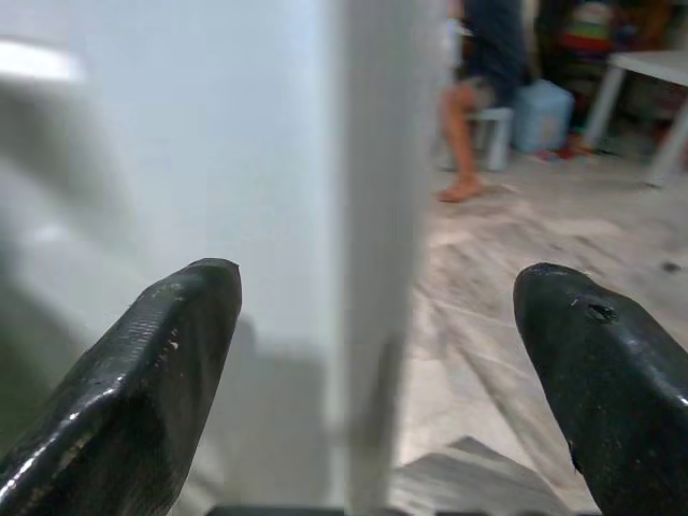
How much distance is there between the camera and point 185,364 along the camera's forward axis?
0.236ft

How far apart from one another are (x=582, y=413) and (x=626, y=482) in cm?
1.2

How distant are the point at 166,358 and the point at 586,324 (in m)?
0.069

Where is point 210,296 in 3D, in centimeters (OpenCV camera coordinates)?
(-2.5, 0.7, 7.8)

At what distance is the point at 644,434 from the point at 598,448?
0.011m

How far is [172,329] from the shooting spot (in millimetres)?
68

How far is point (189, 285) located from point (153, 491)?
0.102 ft

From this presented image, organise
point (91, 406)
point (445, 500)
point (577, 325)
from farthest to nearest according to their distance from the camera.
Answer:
point (445, 500), point (577, 325), point (91, 406)

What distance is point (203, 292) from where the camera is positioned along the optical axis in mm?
76

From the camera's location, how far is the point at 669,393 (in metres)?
0.061

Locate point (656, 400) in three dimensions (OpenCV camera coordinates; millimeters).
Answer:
(43, 20, 61)

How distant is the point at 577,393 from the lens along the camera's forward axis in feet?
0.244

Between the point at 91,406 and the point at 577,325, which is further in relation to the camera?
the point at 577,325

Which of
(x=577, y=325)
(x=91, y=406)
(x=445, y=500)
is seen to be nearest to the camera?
(x=91, y=406)

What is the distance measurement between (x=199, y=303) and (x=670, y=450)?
0.237 feet

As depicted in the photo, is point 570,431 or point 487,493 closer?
point 570,431

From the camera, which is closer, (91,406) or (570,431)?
(91,406)

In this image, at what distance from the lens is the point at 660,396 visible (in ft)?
0.200

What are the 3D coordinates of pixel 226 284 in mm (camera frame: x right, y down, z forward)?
(-24, 5, 85)

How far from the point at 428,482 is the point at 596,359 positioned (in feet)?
3.032

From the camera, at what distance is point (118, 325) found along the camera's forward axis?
0.063 metres

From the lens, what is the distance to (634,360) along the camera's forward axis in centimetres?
6.4

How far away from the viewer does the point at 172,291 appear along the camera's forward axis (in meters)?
0.072
